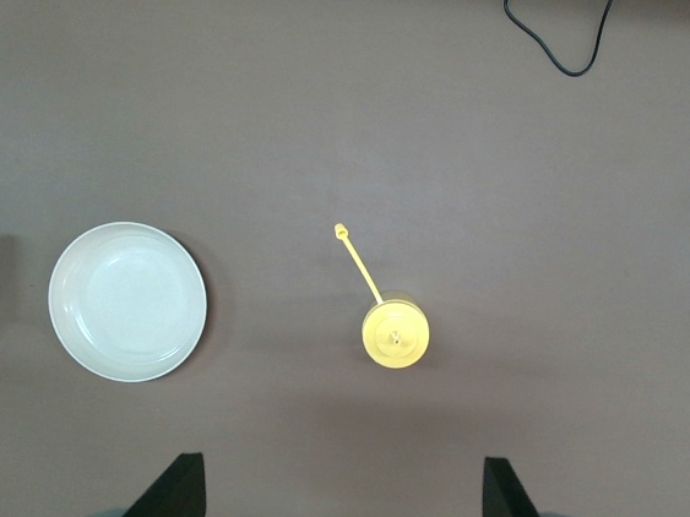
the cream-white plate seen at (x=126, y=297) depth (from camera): 59.9 centimetres
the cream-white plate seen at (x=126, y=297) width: 19.8 centimetres
